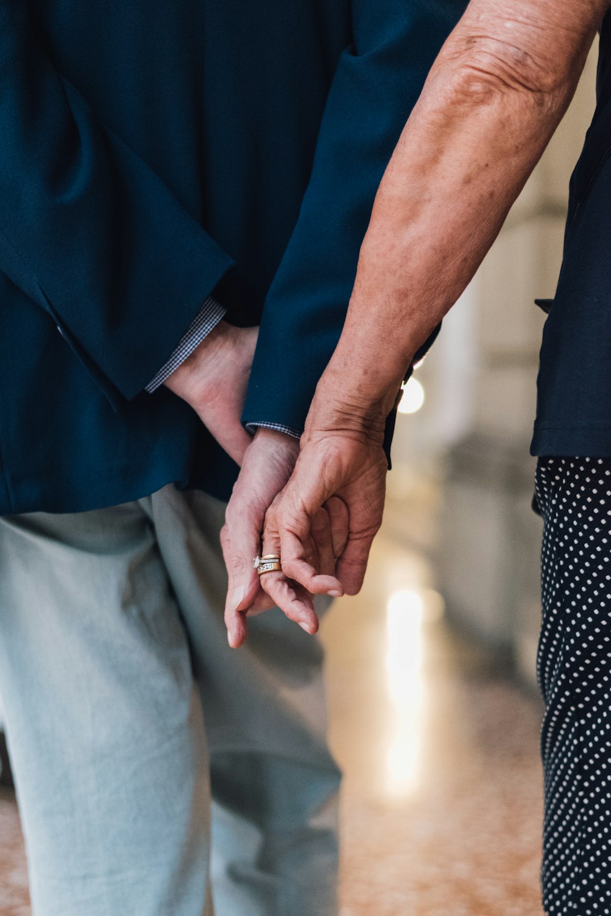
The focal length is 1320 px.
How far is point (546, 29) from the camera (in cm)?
83.5
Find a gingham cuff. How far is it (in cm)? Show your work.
Location: (189, 341)
Edge pixels: (149, 393), (219, 303)
Size in the image = sqrt((219 - 149)^2 + (393 - 303)^2) = 114 px
Actual size: about 9.0 cm
Depth = focal length * actual size / size in the image = 1320 * 9.0 / 114 = 104.2 cm
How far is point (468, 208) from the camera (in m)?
0.890
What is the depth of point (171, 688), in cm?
108.7
